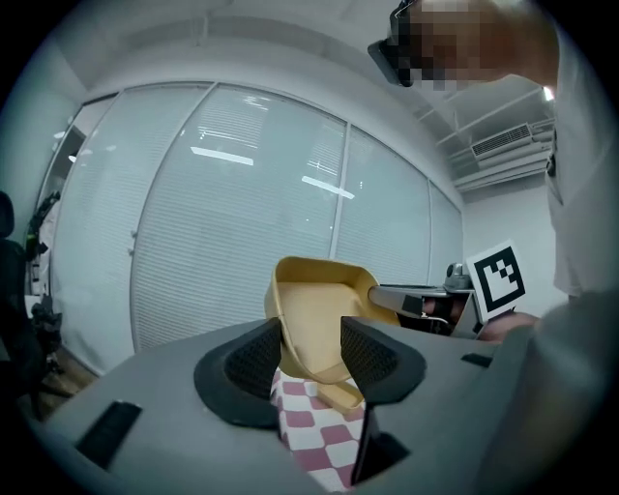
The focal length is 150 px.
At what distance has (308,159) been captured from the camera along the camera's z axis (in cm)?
80.2

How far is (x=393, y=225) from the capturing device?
0.992 m

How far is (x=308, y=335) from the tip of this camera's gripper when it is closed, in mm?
44

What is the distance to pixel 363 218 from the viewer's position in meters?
0.898

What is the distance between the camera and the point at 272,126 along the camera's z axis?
73.4 centimetres

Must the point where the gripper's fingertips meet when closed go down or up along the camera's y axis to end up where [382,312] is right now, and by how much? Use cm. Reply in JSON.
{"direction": "down", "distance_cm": 3.1}

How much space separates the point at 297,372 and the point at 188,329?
0.836 meters

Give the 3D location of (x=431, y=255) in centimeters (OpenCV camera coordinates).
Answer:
(114.7, 8.6, 116.0)

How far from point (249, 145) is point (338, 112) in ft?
2.532

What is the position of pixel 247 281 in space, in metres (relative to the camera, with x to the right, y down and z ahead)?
(-0.312, 0.171, 0.664)

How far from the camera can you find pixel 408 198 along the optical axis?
1.087 m

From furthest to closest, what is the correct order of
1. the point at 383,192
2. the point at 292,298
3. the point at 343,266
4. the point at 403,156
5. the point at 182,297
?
the point at 403,156
the point at 383,192
the point at 182,297
the point at 343,266
the point at 292,298

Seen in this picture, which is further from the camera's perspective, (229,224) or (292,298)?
(229,224)

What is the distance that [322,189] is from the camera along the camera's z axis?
81.9cm

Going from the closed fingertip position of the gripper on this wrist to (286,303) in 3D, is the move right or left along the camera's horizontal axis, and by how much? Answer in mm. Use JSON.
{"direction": "left", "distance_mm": 33}

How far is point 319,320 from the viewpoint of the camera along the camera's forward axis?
145 millimetres

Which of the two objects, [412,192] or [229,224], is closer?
[229,224]

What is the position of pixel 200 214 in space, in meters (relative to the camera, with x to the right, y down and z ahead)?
(-0.535, -0.158, 0.599)

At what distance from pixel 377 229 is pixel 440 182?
1.381 metres

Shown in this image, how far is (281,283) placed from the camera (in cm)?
14.9

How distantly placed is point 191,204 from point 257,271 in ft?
1.542

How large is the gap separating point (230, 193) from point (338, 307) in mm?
737

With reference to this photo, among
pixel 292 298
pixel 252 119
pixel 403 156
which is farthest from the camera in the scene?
pixel 403 156

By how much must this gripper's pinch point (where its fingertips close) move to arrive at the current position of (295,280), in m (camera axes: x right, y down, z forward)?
(-0.025, -0.016, 0.045)

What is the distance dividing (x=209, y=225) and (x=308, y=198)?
52.8cm

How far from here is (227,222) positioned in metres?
0.644

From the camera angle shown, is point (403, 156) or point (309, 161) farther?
point (403, 156)
